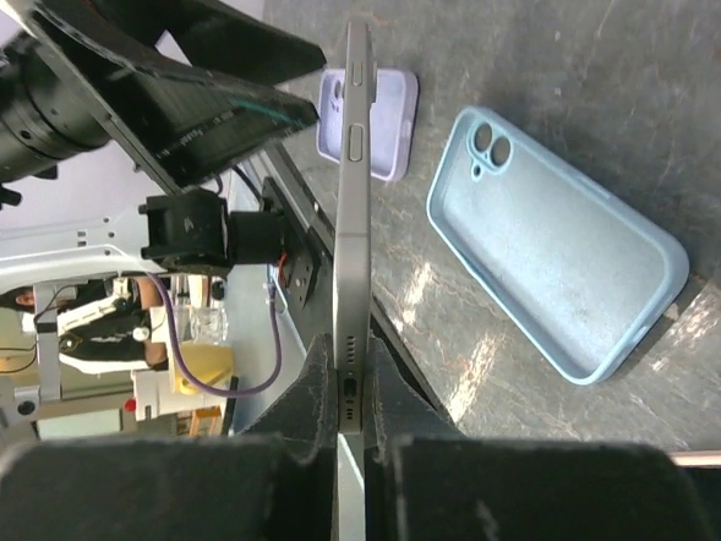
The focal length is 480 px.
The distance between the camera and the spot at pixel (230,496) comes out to 1.3 in.
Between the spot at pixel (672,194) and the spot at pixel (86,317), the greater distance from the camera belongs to the spot at pixel (86,317).
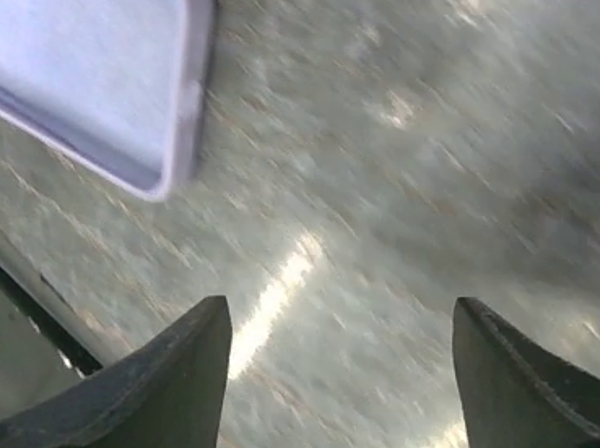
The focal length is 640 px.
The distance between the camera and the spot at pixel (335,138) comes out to 6.8 in.
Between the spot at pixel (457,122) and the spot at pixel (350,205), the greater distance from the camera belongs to the spot at pixel (350,205).
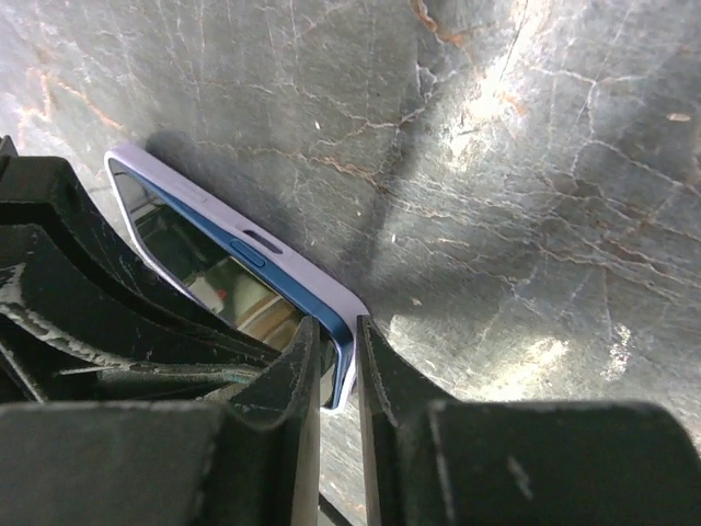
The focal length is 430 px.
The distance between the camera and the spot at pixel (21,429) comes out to 1.3 in.
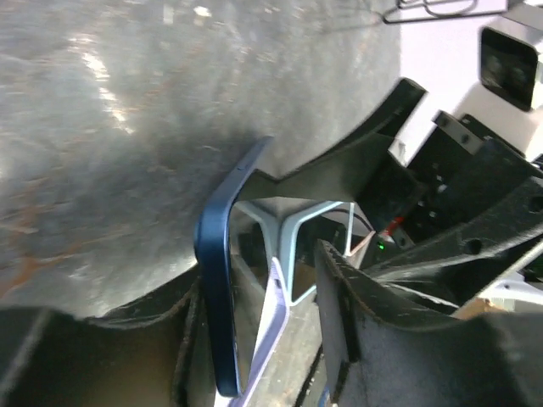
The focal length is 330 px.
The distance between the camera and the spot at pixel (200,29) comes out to 6.3 in.
